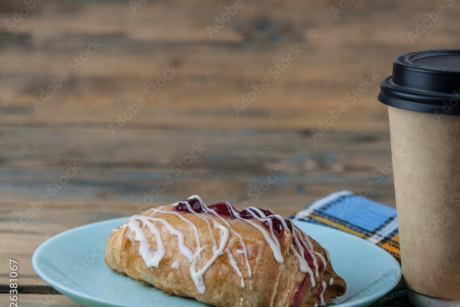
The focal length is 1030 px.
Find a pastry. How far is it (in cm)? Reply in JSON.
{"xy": [225, 258], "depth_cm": 52.8}
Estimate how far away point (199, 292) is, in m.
0.528
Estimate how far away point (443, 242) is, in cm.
53.4
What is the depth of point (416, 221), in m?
0.541
